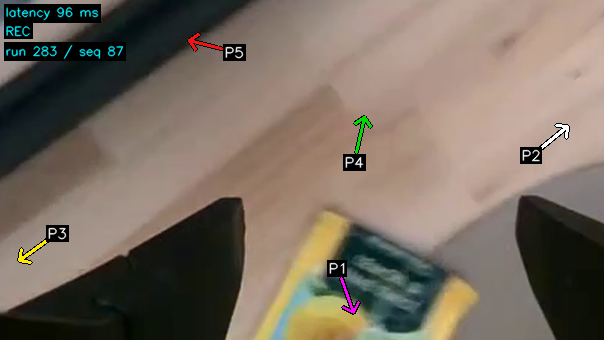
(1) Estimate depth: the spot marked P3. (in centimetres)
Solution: 17.1
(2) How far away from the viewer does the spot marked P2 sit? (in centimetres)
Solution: 17.0
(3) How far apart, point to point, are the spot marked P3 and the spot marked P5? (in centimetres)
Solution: 9.4
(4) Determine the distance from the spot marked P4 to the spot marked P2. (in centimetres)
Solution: 7.8
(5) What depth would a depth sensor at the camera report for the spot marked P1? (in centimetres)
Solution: 17.3
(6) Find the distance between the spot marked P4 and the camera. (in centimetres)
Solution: 16.7
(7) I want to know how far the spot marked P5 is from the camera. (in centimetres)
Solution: 15.6
